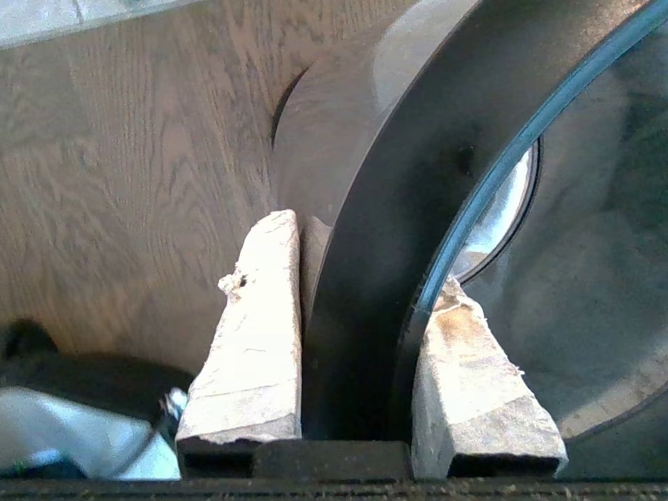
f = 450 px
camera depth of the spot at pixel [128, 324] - 736 millimetres
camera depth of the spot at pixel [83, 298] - 704 millimetres
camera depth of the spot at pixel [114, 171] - 656 millimetres
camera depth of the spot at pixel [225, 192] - 701 millimetres
